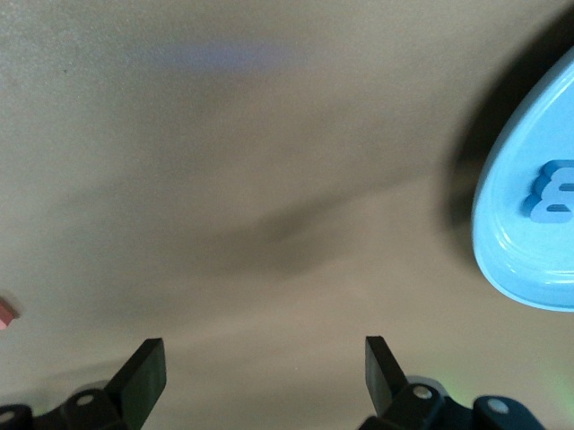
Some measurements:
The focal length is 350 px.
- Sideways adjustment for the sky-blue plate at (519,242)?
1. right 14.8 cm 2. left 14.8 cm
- 1. right 14.8 cm
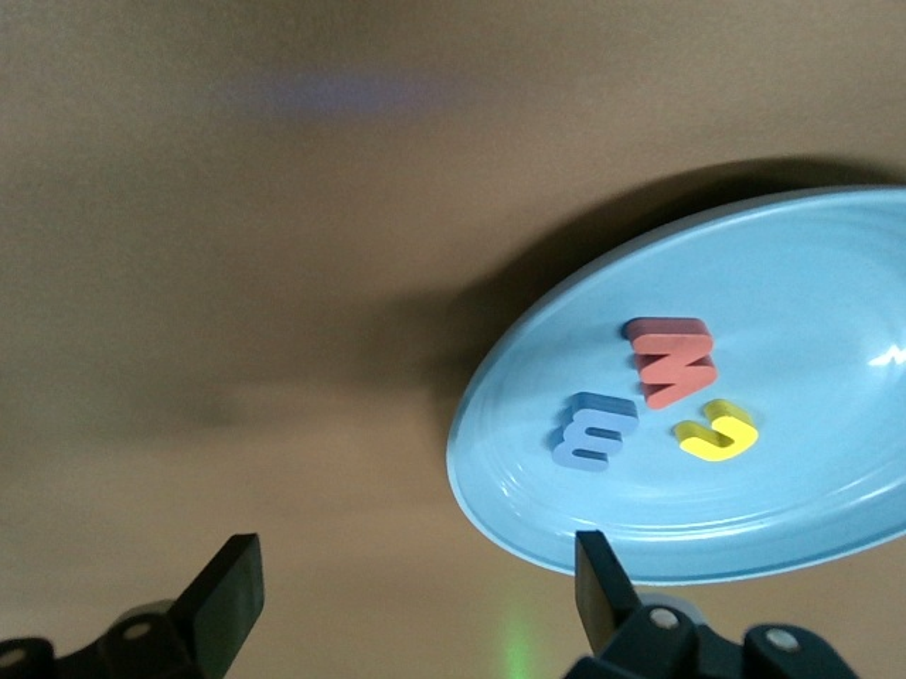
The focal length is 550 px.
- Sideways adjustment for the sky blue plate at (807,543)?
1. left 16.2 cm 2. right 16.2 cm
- 2. right 16.2 cm
